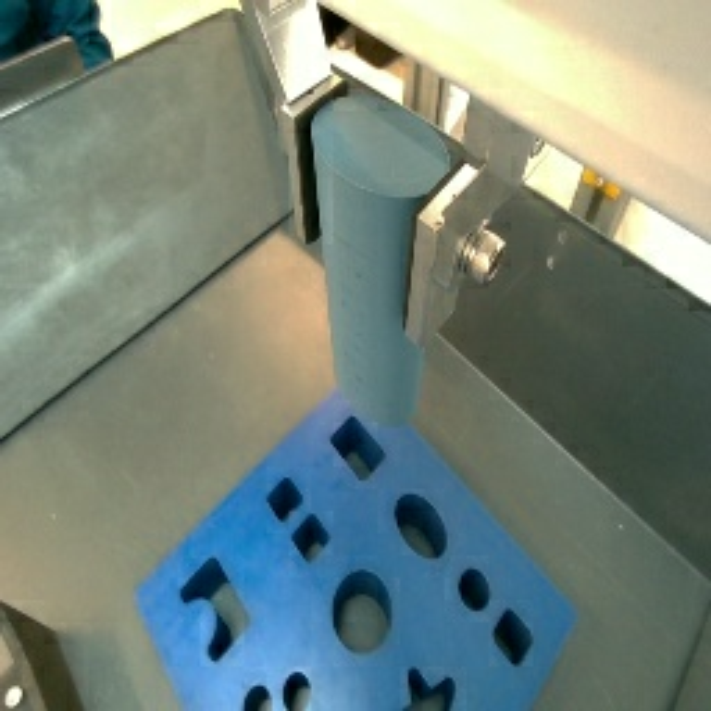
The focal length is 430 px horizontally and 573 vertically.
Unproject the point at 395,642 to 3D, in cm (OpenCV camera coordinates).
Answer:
(3.3, 15.0, 29.8)

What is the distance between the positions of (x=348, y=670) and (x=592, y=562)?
8.88 inches

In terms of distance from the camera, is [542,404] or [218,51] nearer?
[542,404]

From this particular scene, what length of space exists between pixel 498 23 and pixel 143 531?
414 millimetres

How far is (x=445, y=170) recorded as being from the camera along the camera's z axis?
11.5 centimetres

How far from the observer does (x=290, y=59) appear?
0.123 meters

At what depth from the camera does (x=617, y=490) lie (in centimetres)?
39.1

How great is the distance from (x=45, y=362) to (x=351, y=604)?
0.368 metres

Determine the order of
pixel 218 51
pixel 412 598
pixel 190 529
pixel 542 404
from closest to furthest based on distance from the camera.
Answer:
pixel 412 598 < pixel 190 529 < pixel 542 404 < pixel 218 51

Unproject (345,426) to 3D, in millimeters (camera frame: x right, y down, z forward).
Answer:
(-2, 47, 387)

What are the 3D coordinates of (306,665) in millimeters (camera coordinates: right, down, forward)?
(-28, 158, 293)

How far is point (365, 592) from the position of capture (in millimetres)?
359

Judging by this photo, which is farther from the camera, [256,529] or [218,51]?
[218,51]

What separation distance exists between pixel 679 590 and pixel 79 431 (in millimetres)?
565

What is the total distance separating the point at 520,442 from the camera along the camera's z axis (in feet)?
1.392

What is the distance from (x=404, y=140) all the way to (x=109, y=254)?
0.463 metres

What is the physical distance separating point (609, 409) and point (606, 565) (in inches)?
3.95

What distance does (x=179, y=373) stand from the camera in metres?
0.474

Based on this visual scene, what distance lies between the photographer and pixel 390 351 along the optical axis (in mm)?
151

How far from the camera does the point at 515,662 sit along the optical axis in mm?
318

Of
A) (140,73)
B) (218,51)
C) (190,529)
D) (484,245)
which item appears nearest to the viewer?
(484,245)

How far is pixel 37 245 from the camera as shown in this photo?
1.471ft

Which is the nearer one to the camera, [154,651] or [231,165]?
[154,651]
